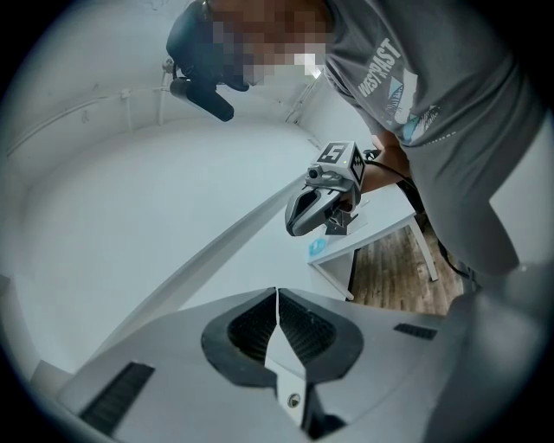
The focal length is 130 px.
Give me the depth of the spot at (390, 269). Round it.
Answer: 108 centimeters
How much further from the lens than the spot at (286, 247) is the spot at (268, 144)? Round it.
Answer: 45 centimeters
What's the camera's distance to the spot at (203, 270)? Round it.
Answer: 80 centimeters
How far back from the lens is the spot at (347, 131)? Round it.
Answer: 222 centimeters
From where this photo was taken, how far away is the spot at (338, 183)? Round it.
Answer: 23 centimeters
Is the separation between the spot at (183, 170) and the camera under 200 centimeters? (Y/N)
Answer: Y
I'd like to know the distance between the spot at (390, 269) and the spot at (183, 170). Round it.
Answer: 217 centimeters
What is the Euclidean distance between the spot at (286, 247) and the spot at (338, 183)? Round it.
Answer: 101 centimeters
